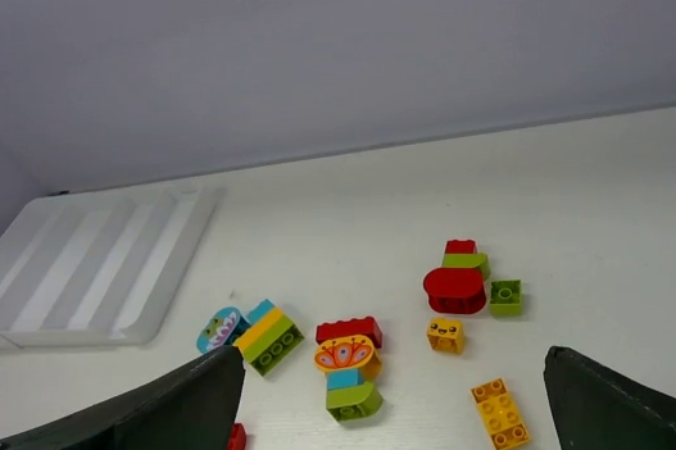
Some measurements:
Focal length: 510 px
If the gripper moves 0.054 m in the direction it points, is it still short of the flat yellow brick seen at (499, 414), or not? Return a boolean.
true
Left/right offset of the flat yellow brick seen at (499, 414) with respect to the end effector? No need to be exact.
right: 0.09 m
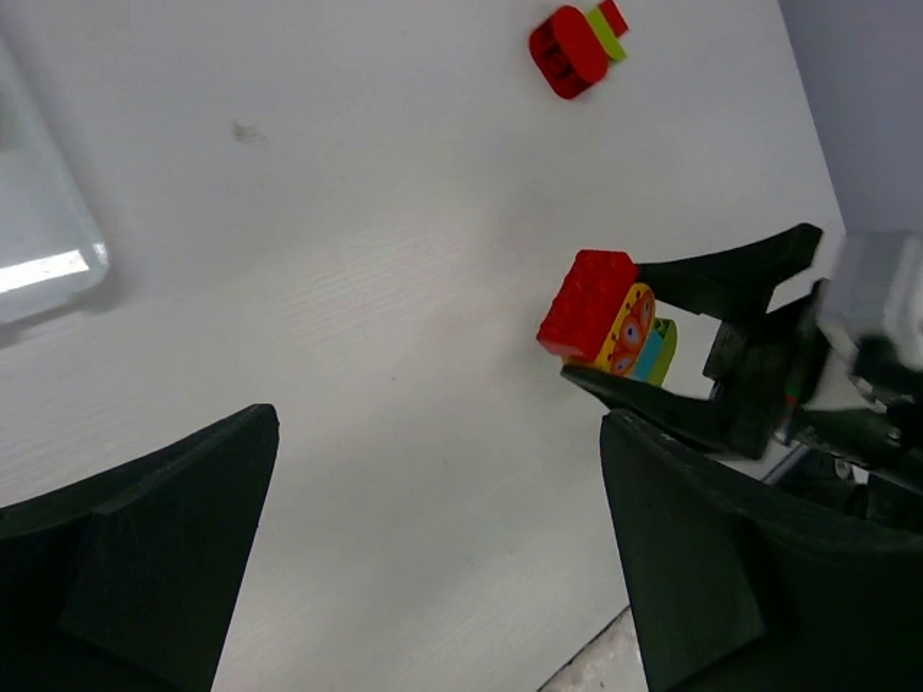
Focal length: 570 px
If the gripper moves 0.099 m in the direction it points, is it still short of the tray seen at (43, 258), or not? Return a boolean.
true
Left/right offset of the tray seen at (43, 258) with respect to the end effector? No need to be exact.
left: 0.21 m
